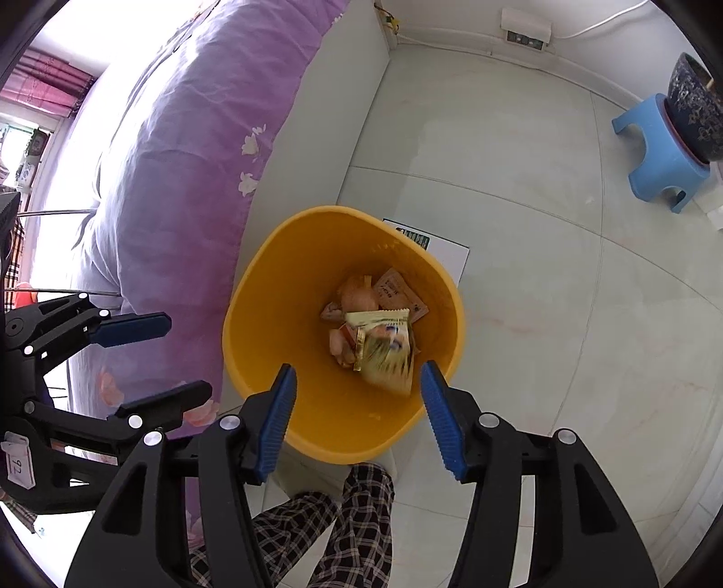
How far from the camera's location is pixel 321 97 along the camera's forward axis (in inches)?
17.04

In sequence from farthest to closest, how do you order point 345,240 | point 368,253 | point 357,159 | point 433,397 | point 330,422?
point 357,159
point 368,253
point 345,240
point 330,422
point 433,397

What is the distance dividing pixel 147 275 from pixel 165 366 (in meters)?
0.097

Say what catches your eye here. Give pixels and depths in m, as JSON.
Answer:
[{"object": "paper sheet", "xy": [445, 253], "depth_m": 0.451}]

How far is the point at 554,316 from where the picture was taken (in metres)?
0.497

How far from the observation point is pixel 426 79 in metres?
0.593

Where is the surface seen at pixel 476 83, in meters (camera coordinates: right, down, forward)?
(0.321, -0.596, 0.556)

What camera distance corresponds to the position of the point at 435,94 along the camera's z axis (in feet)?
1.923

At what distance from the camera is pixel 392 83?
618 mm

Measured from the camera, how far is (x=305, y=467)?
610 mm

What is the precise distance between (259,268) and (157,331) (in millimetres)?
134

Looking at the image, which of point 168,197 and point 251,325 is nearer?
point 168,197

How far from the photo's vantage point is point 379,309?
0.420m

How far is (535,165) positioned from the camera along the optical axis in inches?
20.28

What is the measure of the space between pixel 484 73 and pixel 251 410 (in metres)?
0.916

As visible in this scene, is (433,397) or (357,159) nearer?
(433,397)

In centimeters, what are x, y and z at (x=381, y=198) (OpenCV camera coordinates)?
(4.7, -22.9, 61.3)

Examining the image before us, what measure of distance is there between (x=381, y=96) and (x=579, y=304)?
0.730 m
